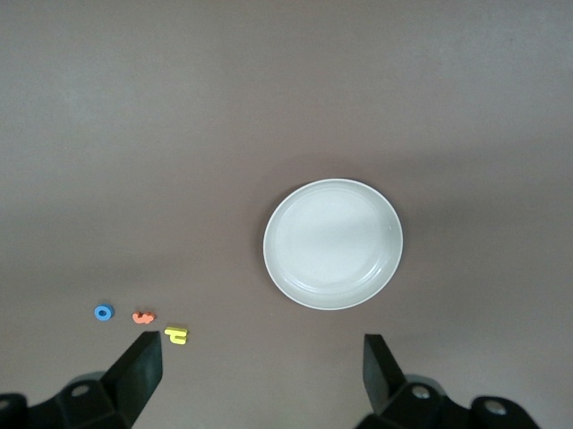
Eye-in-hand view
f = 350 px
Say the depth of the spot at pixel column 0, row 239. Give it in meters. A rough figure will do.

0.49

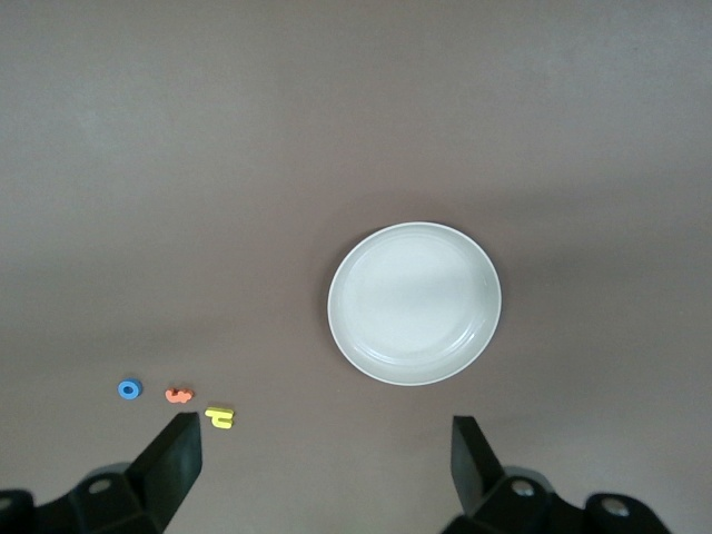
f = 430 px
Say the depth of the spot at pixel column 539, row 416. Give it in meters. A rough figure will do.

0.56

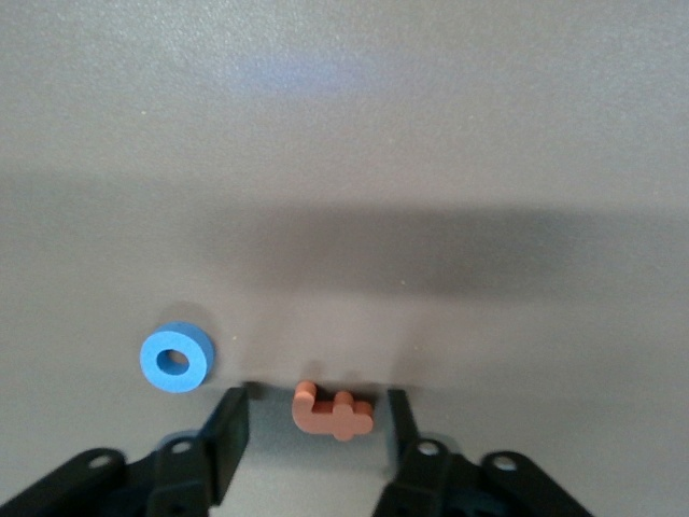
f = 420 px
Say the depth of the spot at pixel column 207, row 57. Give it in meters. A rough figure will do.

0.13

